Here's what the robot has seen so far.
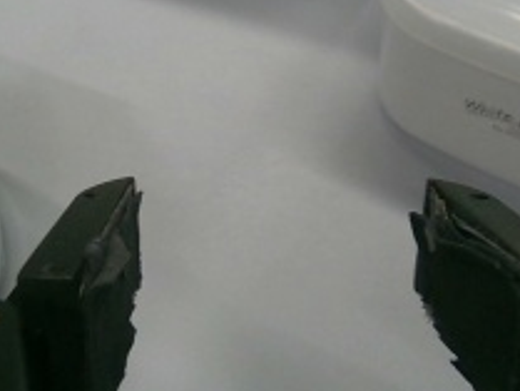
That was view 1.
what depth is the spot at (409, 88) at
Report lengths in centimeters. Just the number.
17.2

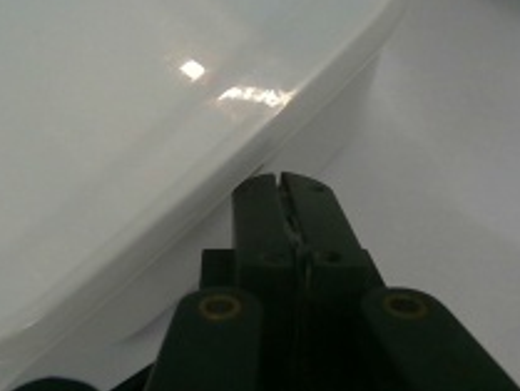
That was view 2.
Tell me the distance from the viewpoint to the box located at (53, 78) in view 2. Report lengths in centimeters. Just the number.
16.3

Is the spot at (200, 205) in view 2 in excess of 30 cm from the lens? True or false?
false

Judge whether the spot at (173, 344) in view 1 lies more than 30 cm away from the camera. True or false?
false

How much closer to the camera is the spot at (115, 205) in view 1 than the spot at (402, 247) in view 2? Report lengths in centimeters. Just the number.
5.4

